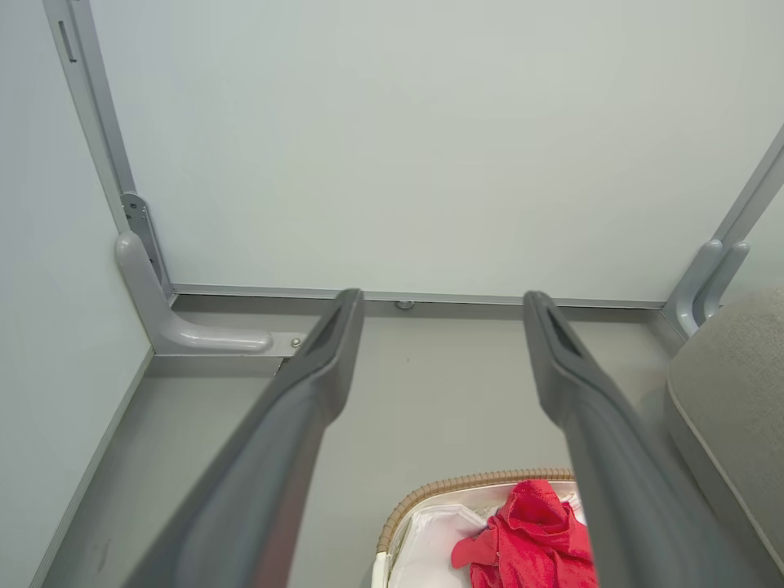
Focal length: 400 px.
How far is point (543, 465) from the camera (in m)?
0.573
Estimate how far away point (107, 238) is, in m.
0.416
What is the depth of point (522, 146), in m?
0.573
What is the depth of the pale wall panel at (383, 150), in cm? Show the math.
True size: about 95.1 cm
Edges: (127, 150), (766, 150)
Size in the image = 766 - 127 = 639 px
Distance = focal length * true size / size in the image = 400 * 95.1 / 639 = 59.5 cm
